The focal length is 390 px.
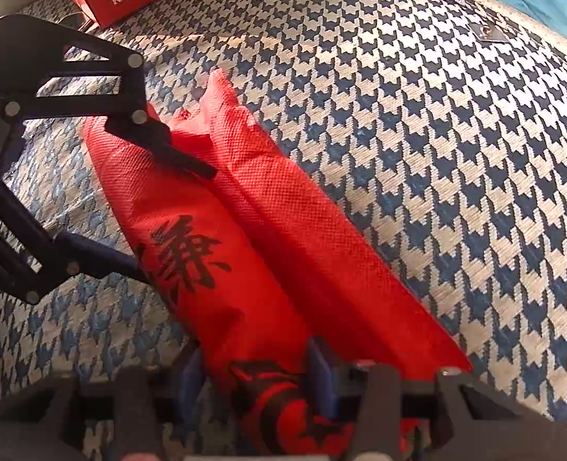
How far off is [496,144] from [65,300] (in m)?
0.30

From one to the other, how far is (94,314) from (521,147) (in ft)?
0.98

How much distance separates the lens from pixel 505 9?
292mm

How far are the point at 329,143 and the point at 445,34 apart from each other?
0.17m

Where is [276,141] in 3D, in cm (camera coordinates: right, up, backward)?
(-0.4, 6.1, -26.5)

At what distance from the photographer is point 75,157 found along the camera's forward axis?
0.961ft

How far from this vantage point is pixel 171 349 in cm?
20.0

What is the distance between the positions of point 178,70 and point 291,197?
0.719 feet

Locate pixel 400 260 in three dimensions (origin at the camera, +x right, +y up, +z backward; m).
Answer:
(0.064, -0.015, -0.205)

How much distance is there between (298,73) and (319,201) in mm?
154

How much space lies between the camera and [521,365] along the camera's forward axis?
0.16m

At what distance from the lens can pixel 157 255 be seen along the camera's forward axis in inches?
7.19

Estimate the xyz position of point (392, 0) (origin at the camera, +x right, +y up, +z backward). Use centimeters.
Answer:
(11.5, 23.8, -34.3)

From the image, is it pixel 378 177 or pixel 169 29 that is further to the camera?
pixel 169 29

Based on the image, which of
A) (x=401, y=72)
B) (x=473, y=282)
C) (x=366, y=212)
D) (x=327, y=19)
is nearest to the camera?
(x=473, y=282)

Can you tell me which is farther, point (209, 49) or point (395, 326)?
point (209, 49)

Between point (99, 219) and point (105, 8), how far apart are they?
327 millimetres

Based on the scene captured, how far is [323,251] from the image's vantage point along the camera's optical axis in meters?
0.18

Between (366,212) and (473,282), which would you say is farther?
(366,212)

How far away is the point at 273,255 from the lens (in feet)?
0.61

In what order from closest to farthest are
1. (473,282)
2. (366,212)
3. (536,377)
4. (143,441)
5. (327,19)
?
(143,441) < (536,377) < (473,282) < (366,212) < (327,19)

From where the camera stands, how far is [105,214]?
256 millimetres

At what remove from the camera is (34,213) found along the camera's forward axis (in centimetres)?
26.9
